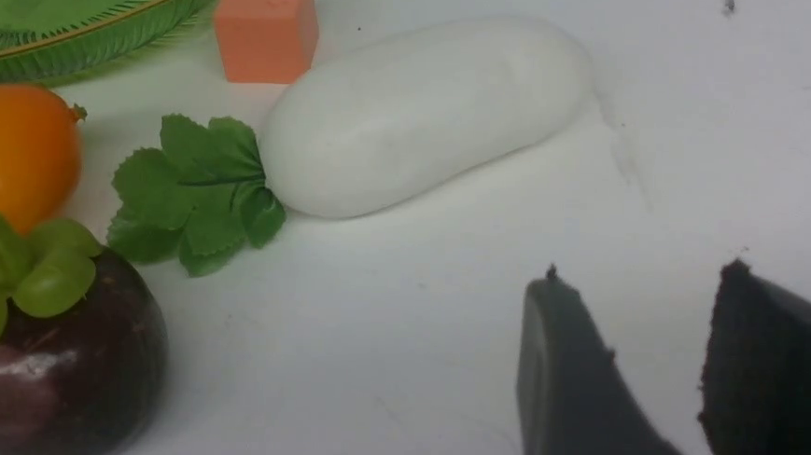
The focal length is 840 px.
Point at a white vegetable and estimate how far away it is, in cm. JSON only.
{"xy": [464, 89], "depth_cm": 29.3}
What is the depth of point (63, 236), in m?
0.24
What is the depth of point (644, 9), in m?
0.38
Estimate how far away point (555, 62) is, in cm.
30.4
